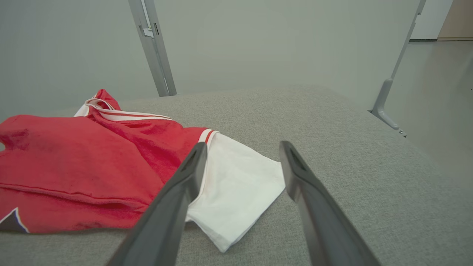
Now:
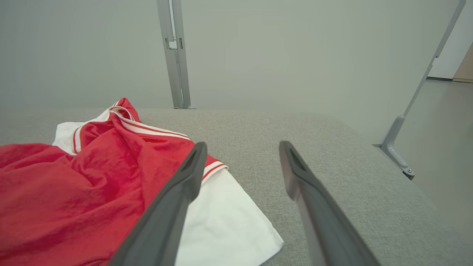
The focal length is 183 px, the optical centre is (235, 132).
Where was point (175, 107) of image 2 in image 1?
[160, 96]
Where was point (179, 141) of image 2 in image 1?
[164, 122]
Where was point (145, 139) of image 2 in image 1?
[128, 126]
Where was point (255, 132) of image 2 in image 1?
[244, 107]
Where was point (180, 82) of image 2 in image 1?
[162, 70]
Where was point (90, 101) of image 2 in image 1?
[72, 103]
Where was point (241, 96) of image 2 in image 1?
[228, 78]
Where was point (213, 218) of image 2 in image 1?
[208, 192]
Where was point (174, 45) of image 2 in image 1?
[150, 33]
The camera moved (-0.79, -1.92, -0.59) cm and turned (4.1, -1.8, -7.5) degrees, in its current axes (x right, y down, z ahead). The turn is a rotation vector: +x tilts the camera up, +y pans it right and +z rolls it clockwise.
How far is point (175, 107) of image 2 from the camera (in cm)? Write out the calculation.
In image 1: (160, 96)
Lens distortion: small
Corrected for the turn = (160, 96) rotated by (-4.1, 1.8, 7.5) degrees = (172, 101)
Parallax in y = 101 - 107 = -6 px, too small to triangulate
Estimated depth ≈ 78.2 cm
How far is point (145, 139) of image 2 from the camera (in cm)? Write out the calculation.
In image 1: (128, 126)
Lens distortion: small
Corrected for the turn = (128, 126) rotated by (-4.1, 1.8, 7.5) degrees = (137, 126)
Parallax in y = 126 - 139 = -13 px
Pixels from centre = 126 - 132 = -6 px
Depth = (focal length × move down - pixels from centre × move ahead) / parallax = (183 × (-1.92) - (-6) × (-0.59)) / (-13) = (-351.36 - 3.54) / (-13) = -354.9 / (-13) = 27.3 cm
